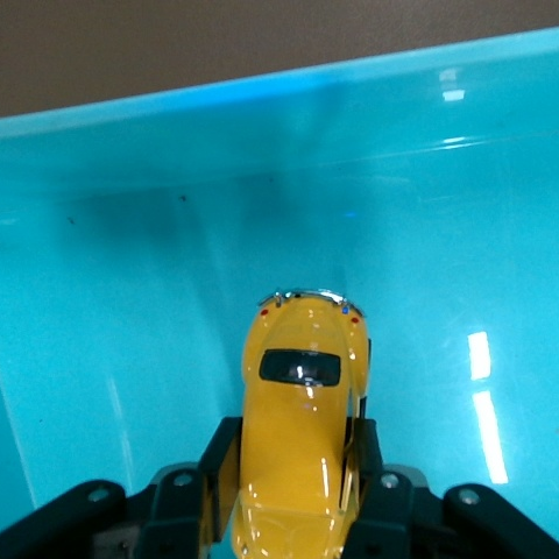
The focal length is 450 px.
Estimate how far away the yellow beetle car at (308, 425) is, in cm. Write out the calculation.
Physical size ≈ 3.5 cm
Endpoints: (243, 421), (350, 428)
Size in pixels = √((350 − 243)² + (428 − 421)²) = 107 px
Distance from the camera = focal length × physical size ÷ size in pixels = 450 × 3.5 ÷ 107 = 14.7 cm
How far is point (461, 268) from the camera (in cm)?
18.8
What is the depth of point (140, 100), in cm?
10.2
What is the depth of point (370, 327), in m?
0.195
